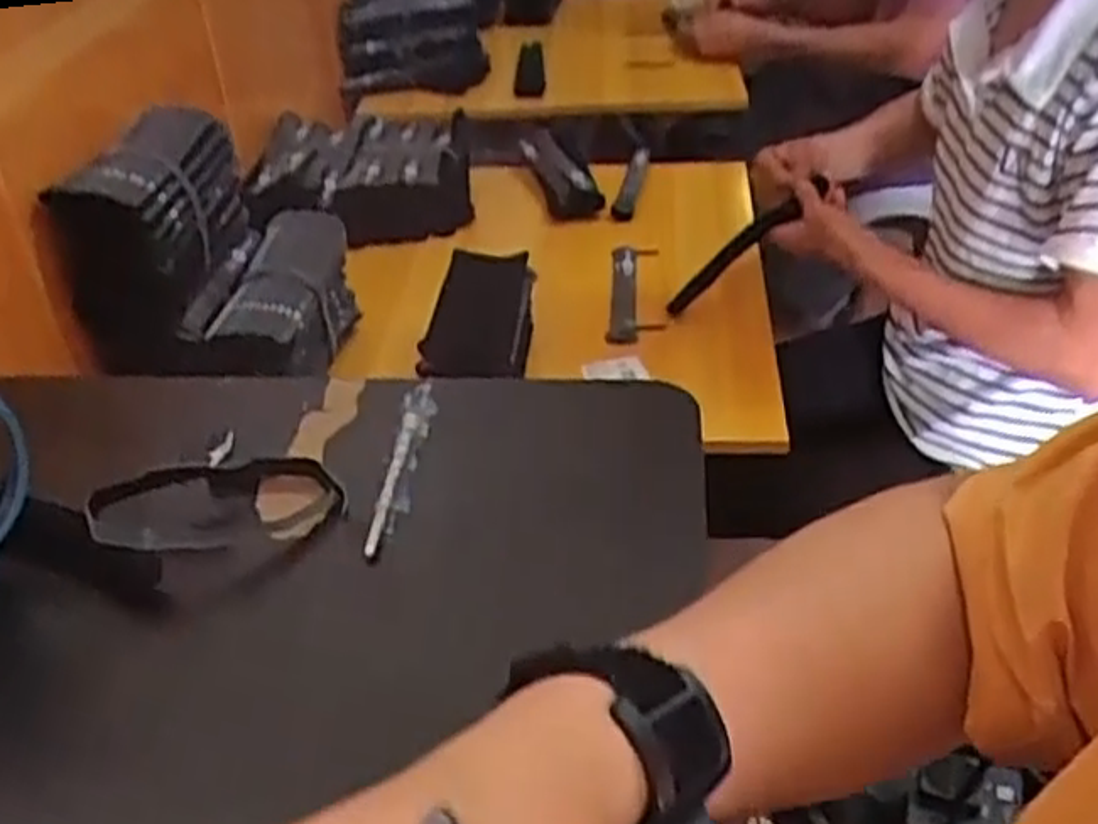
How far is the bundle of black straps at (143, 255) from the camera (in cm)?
90.4
